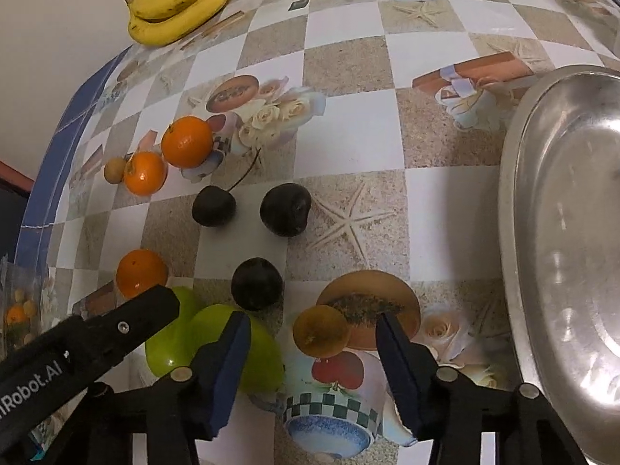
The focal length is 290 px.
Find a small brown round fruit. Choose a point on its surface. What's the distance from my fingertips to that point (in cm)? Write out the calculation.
Where the fingertips would meet: at (312, 324), depth: about 12.9 cm
Small brown round fruit: at (321, 327), depth: about 12.4 cm
Forward = object depth - fingertip depth = 12.4 - 12.9 = -0.5 cm
Right of the fingertips: about 0.4 cm
Down from the fingertips: about 0.0 cm
Distance = sqrt(forward^2 + right^2 + down^2) = sqrt((-0.5)^2 + 0.4^2 + 0.0^2) = 0.6 cm
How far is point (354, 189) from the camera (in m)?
0.160
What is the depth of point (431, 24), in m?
0.170
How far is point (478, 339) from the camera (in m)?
0.117
